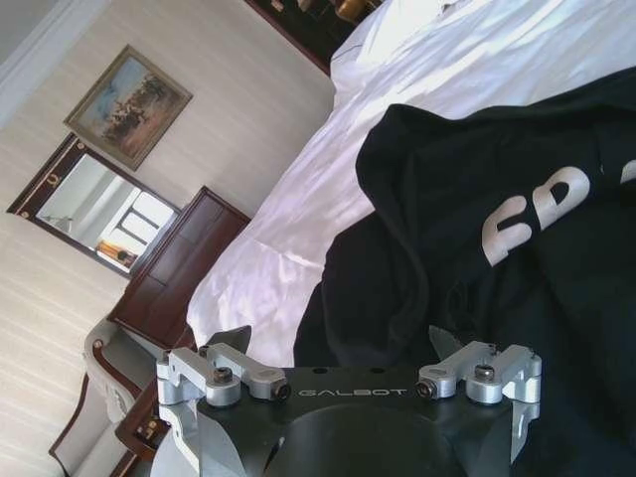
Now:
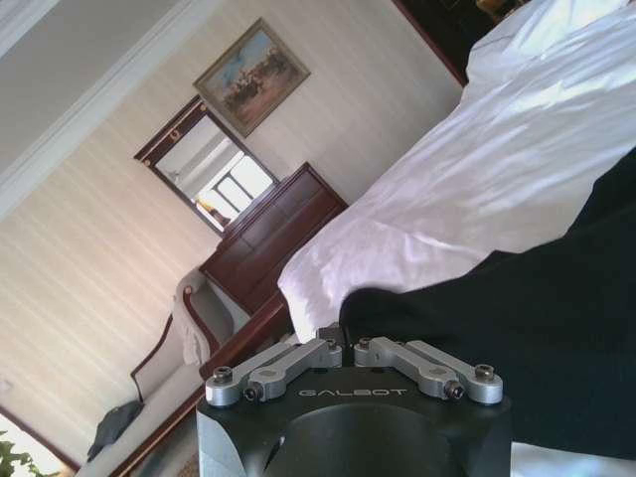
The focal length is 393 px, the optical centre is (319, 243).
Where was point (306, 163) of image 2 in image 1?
[204, 187]
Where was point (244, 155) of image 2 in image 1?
[139, 188]
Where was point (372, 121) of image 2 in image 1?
[264, 135]
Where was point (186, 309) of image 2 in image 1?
[99, 364]
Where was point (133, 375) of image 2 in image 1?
[53, 451]
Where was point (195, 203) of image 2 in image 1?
[96, 247]
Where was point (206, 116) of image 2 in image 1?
[86, 154]
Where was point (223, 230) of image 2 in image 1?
[128, 271]
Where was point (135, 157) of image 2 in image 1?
[9, 211]
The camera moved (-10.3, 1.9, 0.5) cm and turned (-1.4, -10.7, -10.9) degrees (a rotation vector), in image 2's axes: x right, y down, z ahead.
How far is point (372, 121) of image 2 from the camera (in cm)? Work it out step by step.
Same point in image 1: (264, 135)
Lens distortion: small
Without the rotation = (264, 135) rotated by (1.4, 10.7, 10.9) degrees = (360, 124)
Shift in x = 360 - 372 = -12 px
Pixels from centre = 360 - 319 = 41 px
Depth = (focal length * move right - pixels from centre * move ahead) / shift = (393 * (-10.3) - 41 * 0.5) / (-12) = (-4047.9 - 20.5) / (-12) = -4068.4 / (-12) = 339.0 cm
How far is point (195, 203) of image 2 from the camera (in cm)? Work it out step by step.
Same point in image 1: (96, 247)
Lens distortion: small
Without the rotation = (96, 247) rotated by (1.4, 10.7, 10.9) degrees = (188, 205)
Shift in x = 188 - 195 = -7 px, too small to triangulate
Depth by eye: about 325.5 cm
